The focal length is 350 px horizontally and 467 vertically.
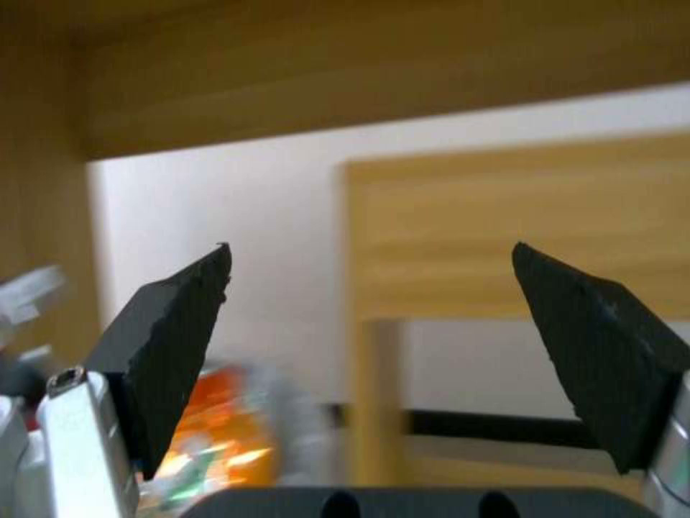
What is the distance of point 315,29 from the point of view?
1.956 feet

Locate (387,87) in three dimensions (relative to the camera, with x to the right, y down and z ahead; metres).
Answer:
(0.067, -0.215, 0.581)

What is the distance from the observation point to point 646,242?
0.720ft

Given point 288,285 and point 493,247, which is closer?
point 493,247

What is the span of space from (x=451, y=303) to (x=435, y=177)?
0.232 ft

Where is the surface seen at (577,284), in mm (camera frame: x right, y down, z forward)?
(64, 5, 96)

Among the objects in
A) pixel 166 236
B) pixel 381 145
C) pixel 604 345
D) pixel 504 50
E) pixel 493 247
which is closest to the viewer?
pixel 604 345

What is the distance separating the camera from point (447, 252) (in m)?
0.25

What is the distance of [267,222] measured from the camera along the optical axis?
98.8 cm

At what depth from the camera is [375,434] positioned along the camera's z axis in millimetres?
288

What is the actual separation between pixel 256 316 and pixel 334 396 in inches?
11.41

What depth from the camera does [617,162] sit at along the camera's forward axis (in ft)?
0.71

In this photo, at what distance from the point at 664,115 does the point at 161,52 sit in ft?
3.33

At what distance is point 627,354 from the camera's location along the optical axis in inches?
3.17

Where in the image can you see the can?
(223, 424)

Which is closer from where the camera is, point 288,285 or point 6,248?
point 6,248

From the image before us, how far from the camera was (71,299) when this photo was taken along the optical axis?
0.70 meters

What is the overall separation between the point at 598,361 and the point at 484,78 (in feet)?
1.74
